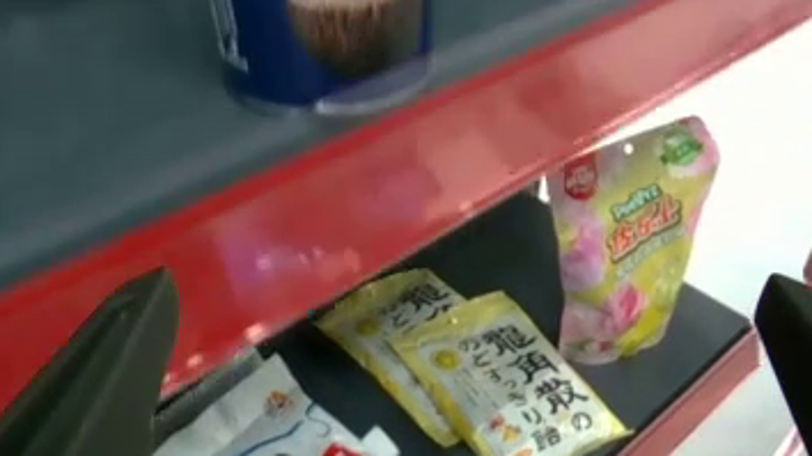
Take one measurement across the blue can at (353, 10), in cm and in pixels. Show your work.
Actual size ≈ 6.1 cm
Edges: (214, 10), (430, 10)
Apparent size = 430 − 214 = 216 px
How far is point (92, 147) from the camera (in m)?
0.212
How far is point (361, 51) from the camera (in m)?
0.210
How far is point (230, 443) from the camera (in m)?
0.576
